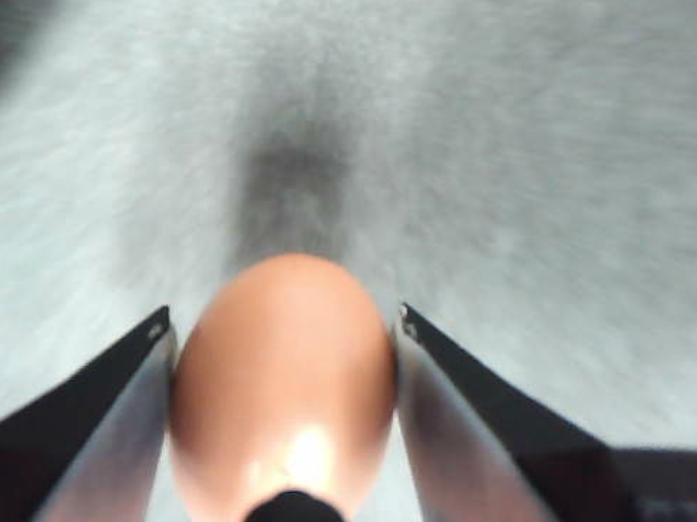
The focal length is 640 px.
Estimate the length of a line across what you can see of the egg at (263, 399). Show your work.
True size ≈ 4.0 cm
Edge pixels: (171, 399), (395, 399)
Size in the image = 395 - 171 = 224 px
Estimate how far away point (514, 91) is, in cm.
14.8
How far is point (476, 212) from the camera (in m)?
0.15
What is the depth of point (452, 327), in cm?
15.6
